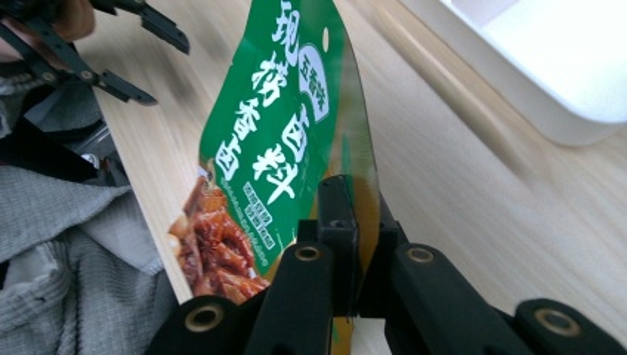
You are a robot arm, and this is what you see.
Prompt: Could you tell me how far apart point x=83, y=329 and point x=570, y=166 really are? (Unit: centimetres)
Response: approximately 41.5 cm

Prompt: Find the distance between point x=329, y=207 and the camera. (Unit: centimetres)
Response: approximately 8.6 cm

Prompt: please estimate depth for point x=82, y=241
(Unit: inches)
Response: approximately 13.3 in

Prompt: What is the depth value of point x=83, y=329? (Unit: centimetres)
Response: approximately 30.0 cm

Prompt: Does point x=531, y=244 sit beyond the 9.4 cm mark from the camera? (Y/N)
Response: Y

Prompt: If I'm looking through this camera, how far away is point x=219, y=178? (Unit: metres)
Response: approximately 0.239 m

